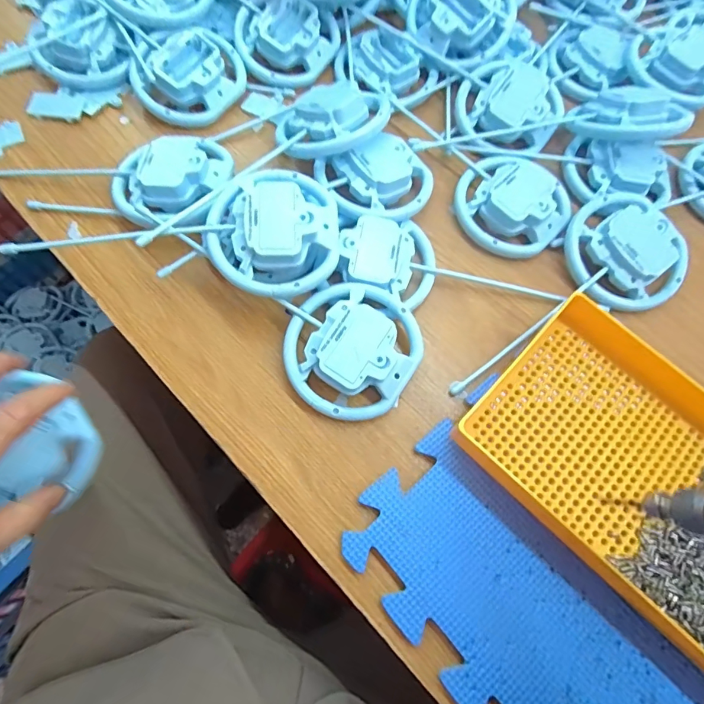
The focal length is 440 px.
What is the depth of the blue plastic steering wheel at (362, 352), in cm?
33.7
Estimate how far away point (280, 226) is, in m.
0.323
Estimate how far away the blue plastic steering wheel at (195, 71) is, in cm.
42.1
